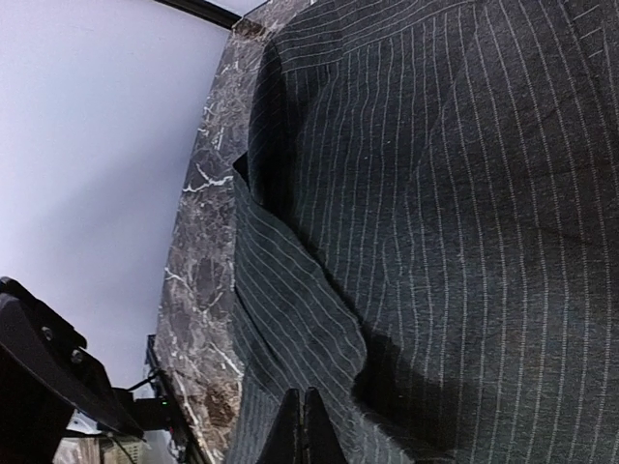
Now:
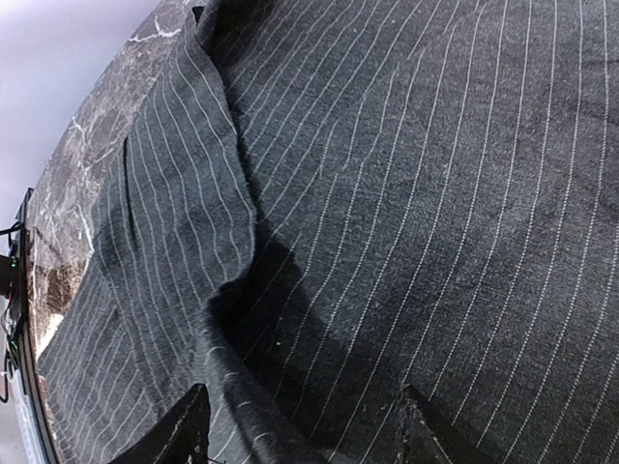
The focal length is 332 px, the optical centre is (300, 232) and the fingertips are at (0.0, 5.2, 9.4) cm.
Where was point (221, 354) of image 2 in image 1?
[369, 416]
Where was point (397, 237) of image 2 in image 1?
[446, 311]
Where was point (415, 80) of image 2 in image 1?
[420, 198]
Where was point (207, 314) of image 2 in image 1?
[353, 397]
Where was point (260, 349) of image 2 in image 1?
[391, 404]
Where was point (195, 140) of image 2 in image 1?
[293, 279]
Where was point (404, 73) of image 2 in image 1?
[412, 195]
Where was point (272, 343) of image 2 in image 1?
[396, 397]
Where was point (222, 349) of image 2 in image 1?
[369, 413]
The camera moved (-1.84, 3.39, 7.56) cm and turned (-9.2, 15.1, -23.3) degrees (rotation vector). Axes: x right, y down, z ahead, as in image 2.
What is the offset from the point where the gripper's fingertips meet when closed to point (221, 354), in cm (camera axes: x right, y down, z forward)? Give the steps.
In image 1: (369, 416)
Lens distortion: too large to triangulate
Depth ≈ 11.7 cm
Right of the camera ≈ -3.0 cm
Down from the camera ≈ 4.6 cm
From the fingertips = (right, down, depth) − fingertips = (-3.0, 4.6, 11.7) − (0.0, 5.2, 9.4) = (-3.0, -0.6, 2.3) cm
Between the fingers? no
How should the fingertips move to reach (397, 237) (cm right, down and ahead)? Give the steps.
In image 1: (446, 311)
Lens distortion: too large to triangulate
Depth ≈ 12.0 cm
Right of the camera = (x − centre x) × depth / focal length = (397 − 300) × 12.0 / 332 = 3.5 cm
Down from the camera = (y − centre y) × depth / focal length = (237 − 232) × 12.0 / 332 = 0.2 cm
From the fingertips = (right, down, depth) − fingertips = (3.5, 0.2, 12.0) − (0.0, 5.2, 9.4) = (3.5, -5.0, 2.6) cm
Between the fingers? no
